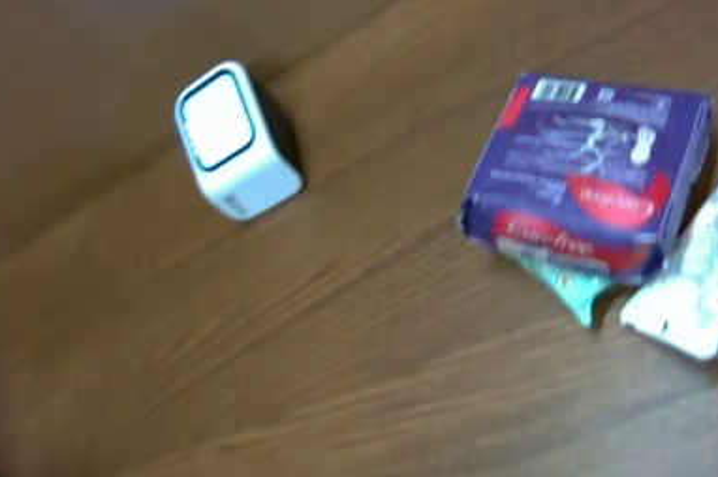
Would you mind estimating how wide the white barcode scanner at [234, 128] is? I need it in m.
0.101
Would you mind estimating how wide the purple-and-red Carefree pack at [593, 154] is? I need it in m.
0.125
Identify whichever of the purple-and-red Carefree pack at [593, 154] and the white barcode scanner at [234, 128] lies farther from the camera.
white barcode scanner
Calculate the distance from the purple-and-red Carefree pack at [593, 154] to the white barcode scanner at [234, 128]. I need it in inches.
13.4
